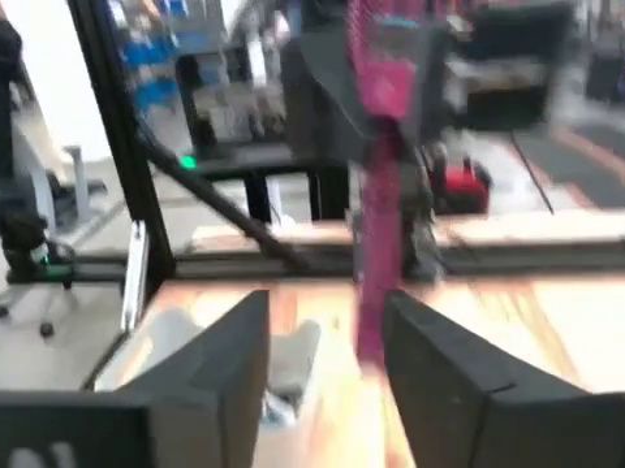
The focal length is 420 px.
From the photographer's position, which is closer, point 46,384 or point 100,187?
point 46,384

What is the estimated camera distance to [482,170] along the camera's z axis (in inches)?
94.52

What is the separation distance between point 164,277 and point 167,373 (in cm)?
63.0

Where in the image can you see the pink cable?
[375,207]

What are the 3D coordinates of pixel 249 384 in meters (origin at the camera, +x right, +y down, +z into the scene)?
(-0.012, 0.028, 0.077)

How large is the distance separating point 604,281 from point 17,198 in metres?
0.89

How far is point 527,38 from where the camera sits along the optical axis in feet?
0.65

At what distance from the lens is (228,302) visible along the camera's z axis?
0.61m

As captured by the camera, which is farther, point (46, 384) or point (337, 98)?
point (46, 384)

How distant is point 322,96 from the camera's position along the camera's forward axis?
18.3 cm

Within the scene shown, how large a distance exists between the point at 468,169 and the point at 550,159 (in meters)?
1.56

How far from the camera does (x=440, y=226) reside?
75.4 cm

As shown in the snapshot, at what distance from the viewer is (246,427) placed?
76mm

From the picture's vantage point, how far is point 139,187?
1.882 feet

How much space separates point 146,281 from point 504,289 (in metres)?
0.52

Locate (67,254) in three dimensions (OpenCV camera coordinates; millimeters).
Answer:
(-437, 36, 720)

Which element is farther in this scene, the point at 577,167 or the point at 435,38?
the point at 577,167

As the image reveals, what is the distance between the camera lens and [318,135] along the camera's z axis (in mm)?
195
